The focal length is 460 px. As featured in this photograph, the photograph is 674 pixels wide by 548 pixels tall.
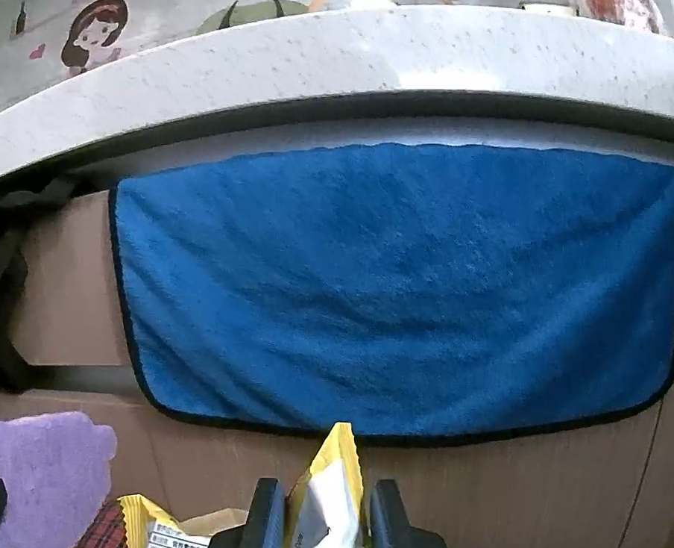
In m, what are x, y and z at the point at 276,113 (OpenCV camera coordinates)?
(-0.034, -0.093, 0.252)

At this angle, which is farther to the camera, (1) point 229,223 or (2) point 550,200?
(1) point 229,223

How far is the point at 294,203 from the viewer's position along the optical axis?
25.4 cm

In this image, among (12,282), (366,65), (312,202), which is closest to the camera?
(366,65)

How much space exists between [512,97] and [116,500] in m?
0.404

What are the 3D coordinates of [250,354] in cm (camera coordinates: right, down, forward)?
(-5.1, 4.7, 26.5)

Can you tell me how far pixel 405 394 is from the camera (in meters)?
0.255

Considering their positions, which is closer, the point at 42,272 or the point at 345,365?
the point at 345,365

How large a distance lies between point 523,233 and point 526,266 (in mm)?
18

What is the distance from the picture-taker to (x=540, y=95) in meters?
0.214

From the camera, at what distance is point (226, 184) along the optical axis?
0.858ft

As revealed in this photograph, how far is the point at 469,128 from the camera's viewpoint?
9.93 inches

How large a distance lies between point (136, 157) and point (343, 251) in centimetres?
15.7

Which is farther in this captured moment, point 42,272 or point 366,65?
point 42,272

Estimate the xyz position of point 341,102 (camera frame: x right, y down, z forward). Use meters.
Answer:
(0.003, -0.095, 0.242)

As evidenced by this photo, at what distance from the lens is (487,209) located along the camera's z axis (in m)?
0.236

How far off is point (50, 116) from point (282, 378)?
242 mm

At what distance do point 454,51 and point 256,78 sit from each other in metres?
0.105

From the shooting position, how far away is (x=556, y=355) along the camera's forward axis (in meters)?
0.237

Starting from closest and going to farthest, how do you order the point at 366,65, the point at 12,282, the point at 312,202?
1. the point at 366,65
2. the point at 312,202
3. the point at 12,282

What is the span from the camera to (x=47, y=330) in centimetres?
31.3

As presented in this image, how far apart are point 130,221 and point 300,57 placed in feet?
0.472

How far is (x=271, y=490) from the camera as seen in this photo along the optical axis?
0.102 m
